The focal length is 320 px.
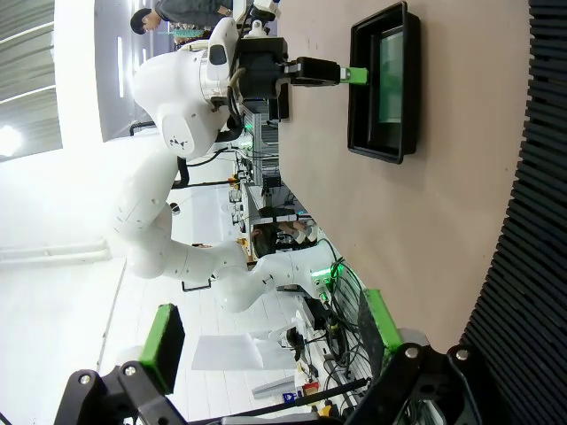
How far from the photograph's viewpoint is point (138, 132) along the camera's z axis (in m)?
4.01

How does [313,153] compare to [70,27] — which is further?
[70,27]

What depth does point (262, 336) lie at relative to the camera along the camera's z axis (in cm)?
137.3

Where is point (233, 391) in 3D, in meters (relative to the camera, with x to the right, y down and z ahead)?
(-0.432, 1.472, 2.454)

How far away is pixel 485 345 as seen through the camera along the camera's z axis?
24.3cm

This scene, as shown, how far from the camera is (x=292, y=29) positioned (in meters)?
0.75

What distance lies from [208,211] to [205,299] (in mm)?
1270

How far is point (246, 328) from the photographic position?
3.20 metres

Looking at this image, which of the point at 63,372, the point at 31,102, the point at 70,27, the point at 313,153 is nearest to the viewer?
the point at 313,153

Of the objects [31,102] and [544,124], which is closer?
[544,124]

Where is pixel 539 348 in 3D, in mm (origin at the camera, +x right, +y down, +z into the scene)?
(201, 101, 180)

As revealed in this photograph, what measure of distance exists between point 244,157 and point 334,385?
2097mm

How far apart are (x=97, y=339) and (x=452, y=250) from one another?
363.6cm

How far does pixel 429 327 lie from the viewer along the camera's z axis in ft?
1.20

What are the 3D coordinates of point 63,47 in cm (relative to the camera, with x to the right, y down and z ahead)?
(-266.4, -208.0, 281.5)

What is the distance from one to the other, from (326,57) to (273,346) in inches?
41.40

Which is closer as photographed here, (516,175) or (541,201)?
(541,201)

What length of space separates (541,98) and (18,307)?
4806 mm

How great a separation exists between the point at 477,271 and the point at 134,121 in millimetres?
5563

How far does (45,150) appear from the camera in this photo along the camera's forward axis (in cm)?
331.0

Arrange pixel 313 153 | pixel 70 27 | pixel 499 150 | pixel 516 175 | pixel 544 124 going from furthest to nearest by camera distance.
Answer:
pixel 70 27, pixel 313 153, pixel 499 150, pixel 516 175, pixel 544 124

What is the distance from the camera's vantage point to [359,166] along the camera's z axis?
518 mm

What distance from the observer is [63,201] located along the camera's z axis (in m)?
3.65
